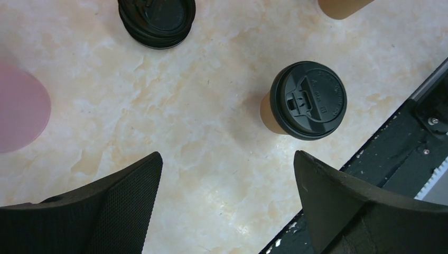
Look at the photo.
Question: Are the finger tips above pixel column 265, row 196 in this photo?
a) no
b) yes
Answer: b) yes

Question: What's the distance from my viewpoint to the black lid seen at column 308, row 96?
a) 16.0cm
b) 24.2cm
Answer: b) 24.2cm

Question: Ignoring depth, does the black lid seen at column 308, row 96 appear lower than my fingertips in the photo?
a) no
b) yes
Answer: a) no

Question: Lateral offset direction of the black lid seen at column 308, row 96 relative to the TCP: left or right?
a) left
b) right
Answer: b) right

